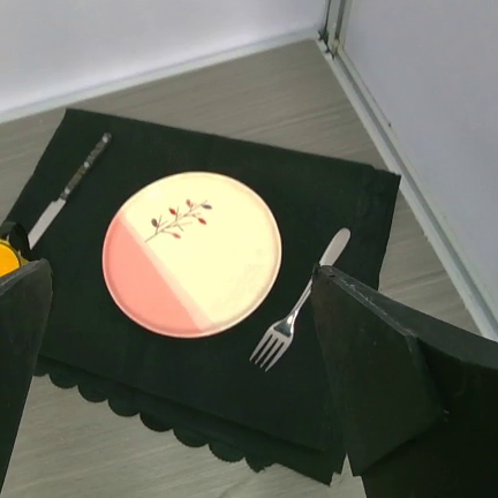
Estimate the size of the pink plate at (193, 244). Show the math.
Actual size ~ 20.8 cm
Edges: (103, 254), (280, 254)
Size in the image = 280 - 103 = 177 px
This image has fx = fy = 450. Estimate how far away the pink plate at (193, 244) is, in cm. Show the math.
Distance = focal length * actual size / size in the image = 450 * 20.8 / 177 = 52.9 cm
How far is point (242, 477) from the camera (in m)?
0.424
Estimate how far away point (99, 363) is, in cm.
48.3
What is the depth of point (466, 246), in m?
0.496
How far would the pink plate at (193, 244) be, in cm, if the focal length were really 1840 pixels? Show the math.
Distance = focal length * actual size / size in the image = 1840 * 20.8 / 177 = 216.2 cm
